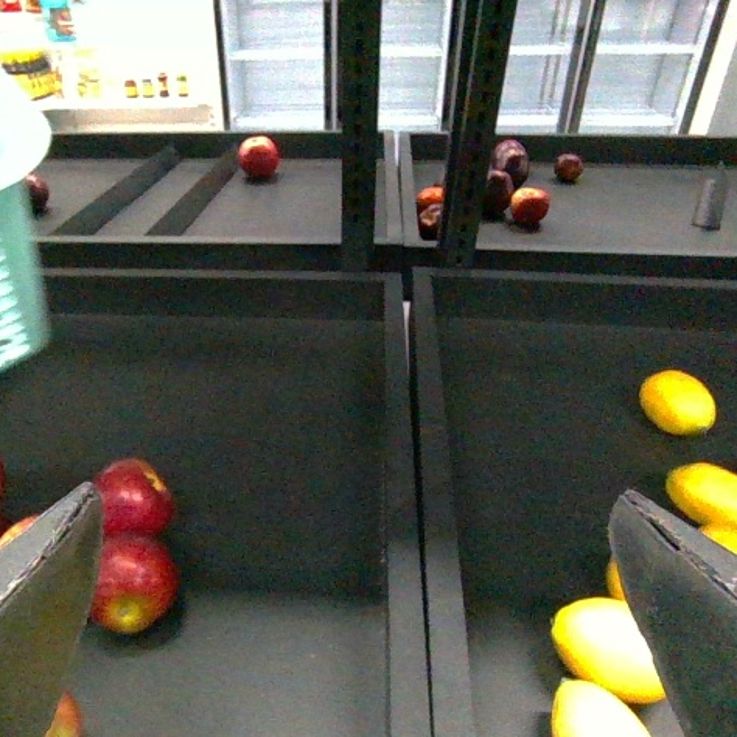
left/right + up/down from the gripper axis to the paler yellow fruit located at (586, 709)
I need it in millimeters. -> 176 mm to the right / 324 mm down
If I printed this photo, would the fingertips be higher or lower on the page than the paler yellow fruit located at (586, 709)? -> higher
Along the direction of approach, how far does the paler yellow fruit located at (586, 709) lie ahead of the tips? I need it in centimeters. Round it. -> 16 cm
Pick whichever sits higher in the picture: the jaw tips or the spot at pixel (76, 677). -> the jaw tips
